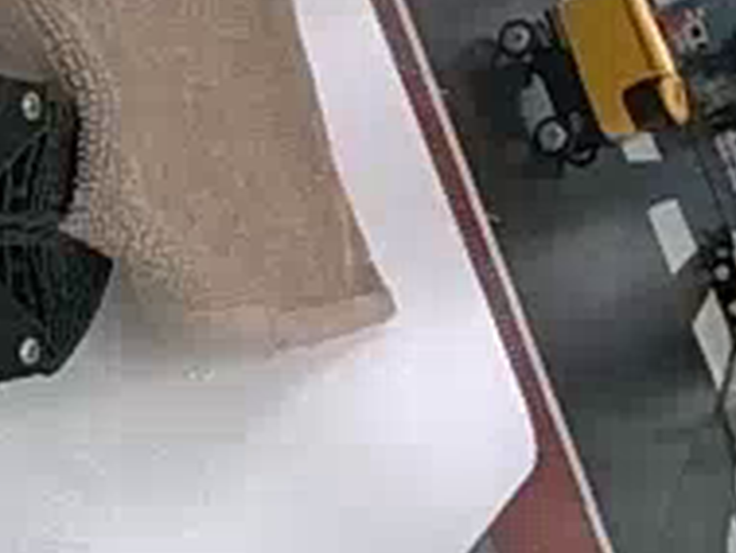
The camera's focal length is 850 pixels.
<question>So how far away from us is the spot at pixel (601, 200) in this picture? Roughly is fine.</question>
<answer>520 centimeters</answer>
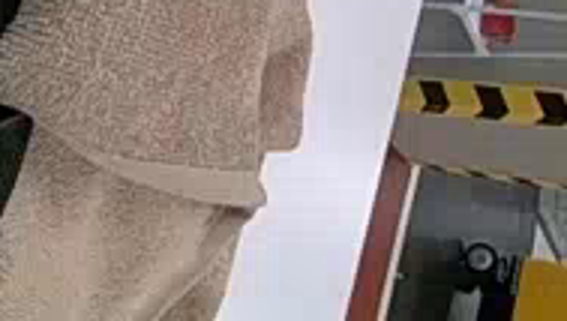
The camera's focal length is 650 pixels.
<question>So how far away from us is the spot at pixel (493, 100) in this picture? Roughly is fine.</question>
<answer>212 centimeters</answer>
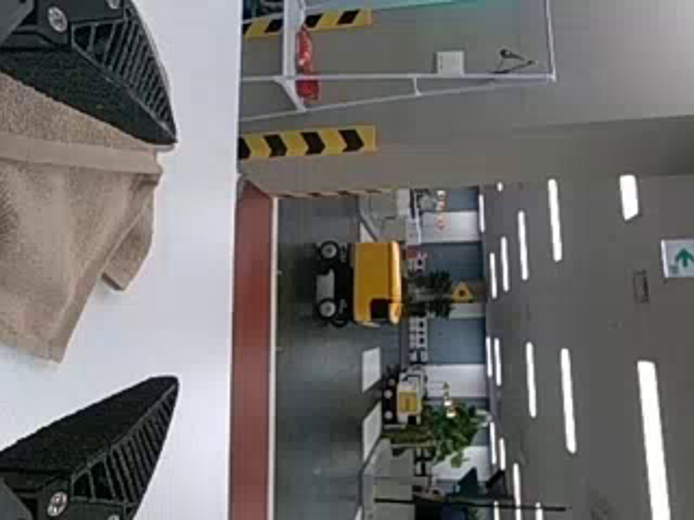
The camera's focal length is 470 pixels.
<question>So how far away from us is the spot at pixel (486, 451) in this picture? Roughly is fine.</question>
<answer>1216 centimeters</answer>
